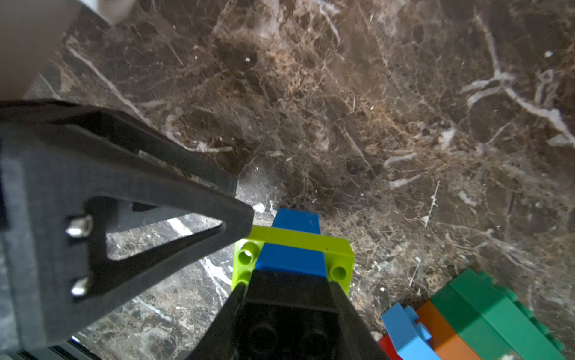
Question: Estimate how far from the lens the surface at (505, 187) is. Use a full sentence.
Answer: In camera coordinates, the surface at (505, 187) has a depth of 0.149 metres.

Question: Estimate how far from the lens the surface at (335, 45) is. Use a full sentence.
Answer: In camera coordinates, the surface at (335, 45) has a depth of 0.143 metres.

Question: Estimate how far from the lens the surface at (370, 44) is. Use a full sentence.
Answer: In camera coordinates, the surface at (370, 44) has a depth of 0.141 metres.

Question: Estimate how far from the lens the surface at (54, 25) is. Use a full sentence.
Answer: In camera coordinates, the surface at (54, 25) has a depth of 0.154 metres.

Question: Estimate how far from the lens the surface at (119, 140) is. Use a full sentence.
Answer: In camera coordinates, the surface at (119, 140) has a depth of 0.110 metres.

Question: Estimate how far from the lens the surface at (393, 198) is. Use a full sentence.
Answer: In camera coordinates, the surface at (393, 198) has a depth of 0.156 metres.

